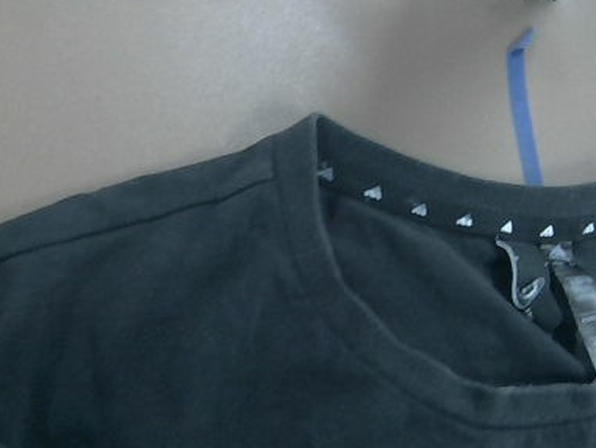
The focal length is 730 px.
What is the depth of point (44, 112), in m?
0.243
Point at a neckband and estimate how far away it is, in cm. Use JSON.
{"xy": [316, 144], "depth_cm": 27.1}
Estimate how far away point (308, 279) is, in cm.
25.9
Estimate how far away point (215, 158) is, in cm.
26.3
